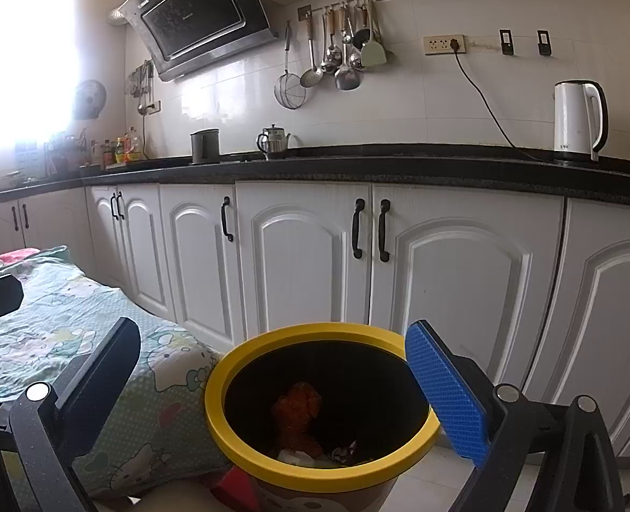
[request] From where the camera stands, is the bin @ (321, 422) or the spot at (54, 162) closer? Use a full sentence.
[reply] In the comparison between the bin @ (321, 422) and the spot at (54, 162), the closer to the camera is the bin @ (321, 422).
[request] How far away does the spot at (240, 77) sit from the point where this was shot? Use a full sentence.
[reply] The range from the camera to the spot at (240, 77) is 141.6 centimetres.
[request] How far into the scene is the spot at (410, 427), counting from the camera? Use a full sentence.
[reply] Looking through the camera, the spot at (410, 427) is about 37.8 centimetres away.
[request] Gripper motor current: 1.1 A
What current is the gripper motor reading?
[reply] The gripper motor current is 1.1 A.
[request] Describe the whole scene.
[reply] A gripper with blue pads reaches toward a yellow-rimmed bin that has a reddish-brown toy-like item inside. A light blue cloth with a cartoon print is spread out on the left. Behind them are white kitchen cabinets, a dark counter with a kettle and pots, and utensils hanging on the tiled wall under a range hood.
[request] Give me the range from the camera to the spot at (13, 290). Use a full sentence.
[reply] The spot at (13, 290) lies at roughly 11.0 centimetres from the camera.
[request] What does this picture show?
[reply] It shows a kitchen with white cabinets and a dark countertop, seen from between the jaws of a gripper held over an open bin.
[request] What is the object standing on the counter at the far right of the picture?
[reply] It is a white electric kettle with a black handle.
